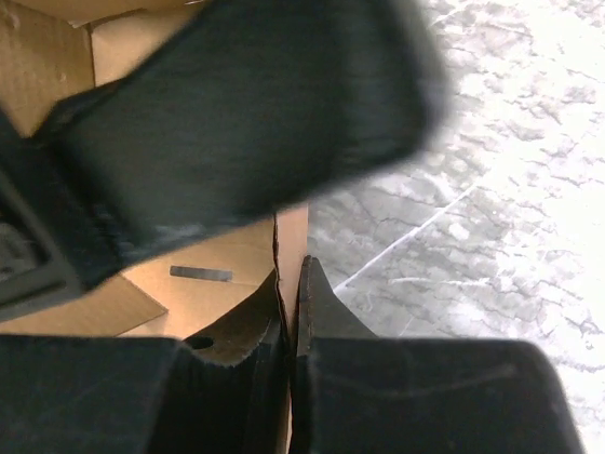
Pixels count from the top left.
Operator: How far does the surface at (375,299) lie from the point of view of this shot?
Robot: Roughly 19.8 centimetres from the viewpoint.
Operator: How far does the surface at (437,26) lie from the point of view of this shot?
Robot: Roughly 19.5 centimetres from the viewpoint.
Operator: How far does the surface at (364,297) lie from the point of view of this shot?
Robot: Roughly 19.8 centimetres from the viewpoint.
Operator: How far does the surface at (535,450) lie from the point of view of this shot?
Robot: Roughly 2.9 centimetres from the viewpoint.
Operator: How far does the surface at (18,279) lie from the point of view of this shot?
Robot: Roughly 7.1 centimetres from the viewpoint.
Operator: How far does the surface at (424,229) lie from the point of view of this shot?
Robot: Roughly 19.7 centimetres from the viewpoint.
